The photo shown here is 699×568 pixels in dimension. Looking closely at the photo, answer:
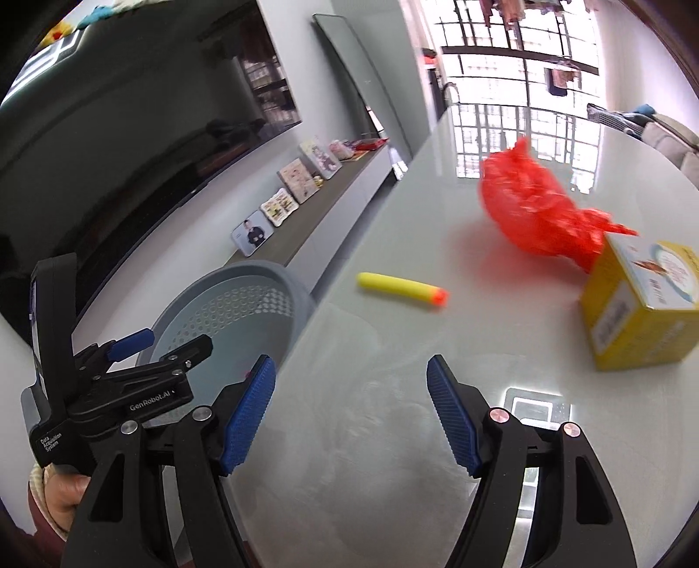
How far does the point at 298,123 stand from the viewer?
43.13 inches

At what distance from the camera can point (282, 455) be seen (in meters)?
0.141

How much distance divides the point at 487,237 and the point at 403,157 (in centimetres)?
204.1

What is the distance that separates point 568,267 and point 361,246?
198mm

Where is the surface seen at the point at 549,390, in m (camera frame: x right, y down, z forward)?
(0.121, 0.056, 0.122)

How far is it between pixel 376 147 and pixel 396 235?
1.497 m

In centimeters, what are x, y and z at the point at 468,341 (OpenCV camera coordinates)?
(7.7, 2.9, 16.2)

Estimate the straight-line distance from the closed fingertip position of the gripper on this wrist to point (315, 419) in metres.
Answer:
0.051

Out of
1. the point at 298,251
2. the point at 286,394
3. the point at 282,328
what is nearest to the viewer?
the point at 286,394

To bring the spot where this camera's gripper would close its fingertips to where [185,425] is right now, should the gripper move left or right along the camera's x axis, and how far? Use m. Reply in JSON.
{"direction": "left", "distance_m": 0.051}

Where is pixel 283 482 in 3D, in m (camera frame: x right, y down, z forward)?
(-0.040, 0.110, 0.129)

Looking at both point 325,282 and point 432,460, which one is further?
point 325,282

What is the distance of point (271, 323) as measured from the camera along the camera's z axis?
0.396 meters

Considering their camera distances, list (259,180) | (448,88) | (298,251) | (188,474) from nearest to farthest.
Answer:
(188,474) → (298,251) → (259,180) → (448,88)

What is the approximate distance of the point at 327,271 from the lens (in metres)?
1.358

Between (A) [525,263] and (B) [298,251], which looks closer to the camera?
(A) [525,263]

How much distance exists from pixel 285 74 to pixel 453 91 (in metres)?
2.495

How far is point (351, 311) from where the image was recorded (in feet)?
0.676

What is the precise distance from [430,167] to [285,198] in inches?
35.28

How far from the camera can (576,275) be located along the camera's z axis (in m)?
0.166

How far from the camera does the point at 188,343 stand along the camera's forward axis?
16.6cm

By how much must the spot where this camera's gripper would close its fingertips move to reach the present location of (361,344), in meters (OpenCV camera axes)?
(0.007, -0.005, 0.055)

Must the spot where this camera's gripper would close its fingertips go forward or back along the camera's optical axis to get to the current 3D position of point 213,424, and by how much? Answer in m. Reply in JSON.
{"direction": "back", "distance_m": 0.061}

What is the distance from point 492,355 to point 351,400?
0.093 metres

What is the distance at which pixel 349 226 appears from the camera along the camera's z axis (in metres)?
1.272

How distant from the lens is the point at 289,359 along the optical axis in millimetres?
190

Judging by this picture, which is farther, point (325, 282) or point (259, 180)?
point (325, 282)
